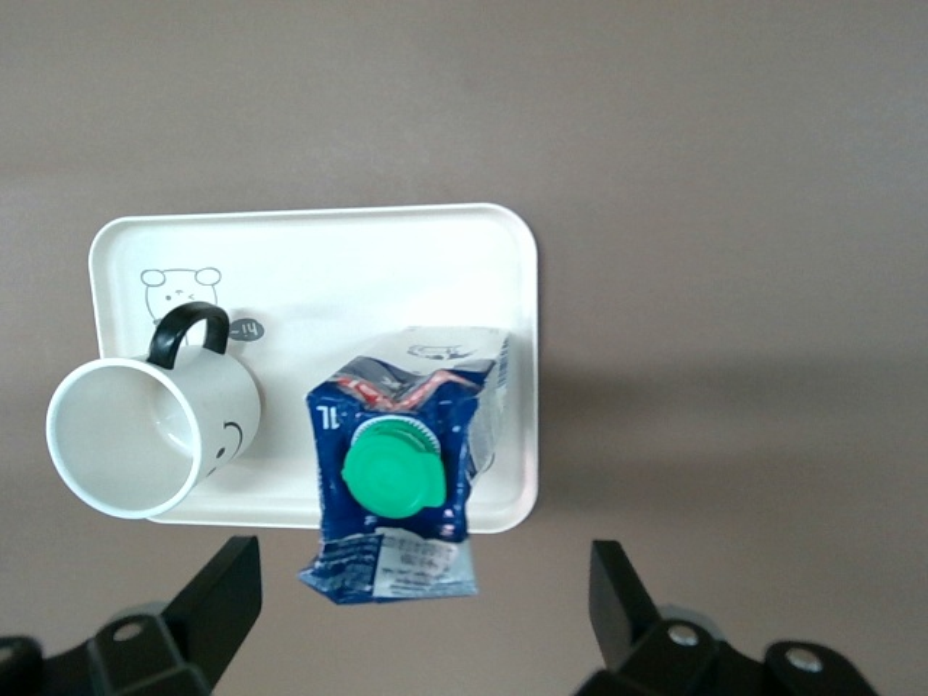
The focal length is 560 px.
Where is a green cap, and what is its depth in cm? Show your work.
Position in the image: (395, 471)
Edges: (393, 416), (393, 518)
Size in the image = 518 - 416 = 102 px
True size ≈ 3.3 cm
Distance = focal length · true size / size in the image = 560 · 3.3 / 102 = 18.1 cm
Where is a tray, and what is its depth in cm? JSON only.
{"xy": [311, 283], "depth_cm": 38.2}
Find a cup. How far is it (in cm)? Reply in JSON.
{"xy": [139, 428], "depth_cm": 38.1}
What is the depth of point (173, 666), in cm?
9.8
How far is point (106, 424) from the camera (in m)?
0.36
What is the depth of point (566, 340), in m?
0.37
